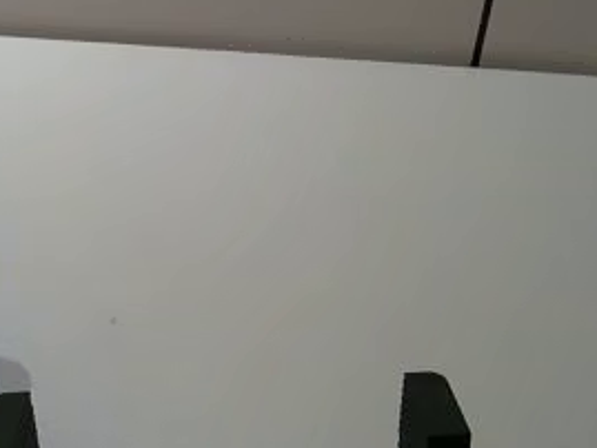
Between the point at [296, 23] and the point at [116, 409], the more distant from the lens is the point at [296, 23].
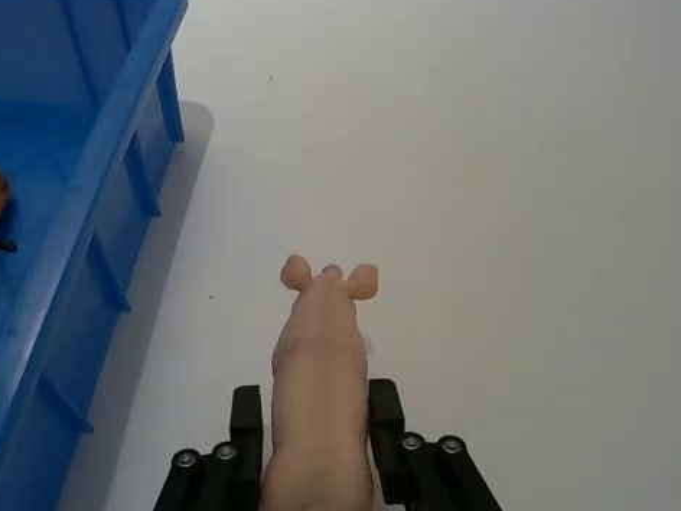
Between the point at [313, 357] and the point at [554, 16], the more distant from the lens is the point at [554, 16].
